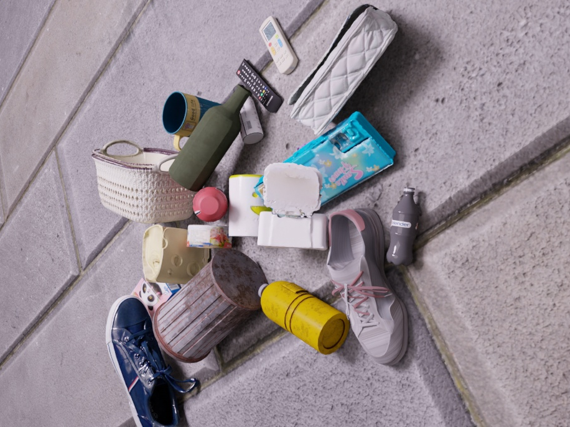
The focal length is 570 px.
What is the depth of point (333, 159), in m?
0.873
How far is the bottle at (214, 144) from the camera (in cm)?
103.6
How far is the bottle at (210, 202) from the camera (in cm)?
103.1
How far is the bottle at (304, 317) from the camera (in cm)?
91.6
